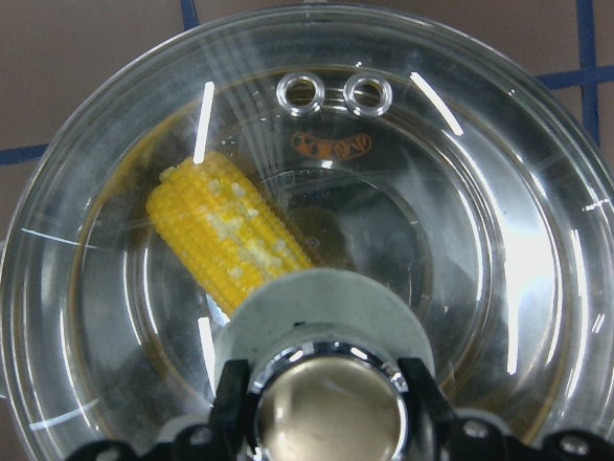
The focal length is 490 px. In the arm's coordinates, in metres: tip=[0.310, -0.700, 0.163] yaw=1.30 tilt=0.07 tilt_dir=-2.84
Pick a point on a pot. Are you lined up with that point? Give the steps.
Pot: pixel (510, 266)
Where the gripper would land: (322, 384)
Gap right in the image ≈ 0.089 m
Gap up in the image ≈ 0.026 m
Image right, in the arm's axes = (cos(yaw), sin(yaw)) = (cos(1.30), sin(1.30)) = (0.267, 0.964)
Image up, in the arm's axes = (-sin(yaw), cos(yaw)) = (-0.964, 0.267)
Move = gap right × image right + gap up × image up = 0.089 × (0.267, 0.964) + 0.026 × (-0.964, 0.267) = (-0.001, 0.093) m
Goal = tip + move = (0.310, -0.700) + (-0.001, 0.093) = (0.309, -0.607) m
Length of the move = √((-0.001)² + 0.093²) = 0.093 m
Lined up (within 0.02 m)? 0.093 ≥ 0.02, so no
